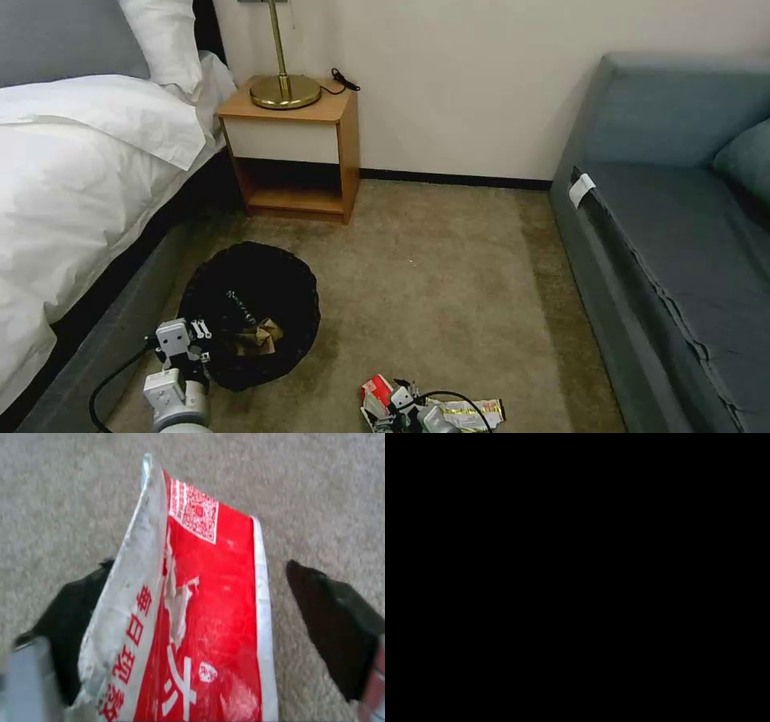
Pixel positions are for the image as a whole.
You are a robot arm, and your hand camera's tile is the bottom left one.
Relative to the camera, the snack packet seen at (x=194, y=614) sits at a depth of 13 cm.
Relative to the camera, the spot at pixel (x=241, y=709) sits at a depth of 11 cm.
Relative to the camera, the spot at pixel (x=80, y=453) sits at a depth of 19 cm.
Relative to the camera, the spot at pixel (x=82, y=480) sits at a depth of 18 cm.
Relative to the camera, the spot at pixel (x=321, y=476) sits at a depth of 21 cm.
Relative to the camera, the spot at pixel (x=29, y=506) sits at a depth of 17 cm.
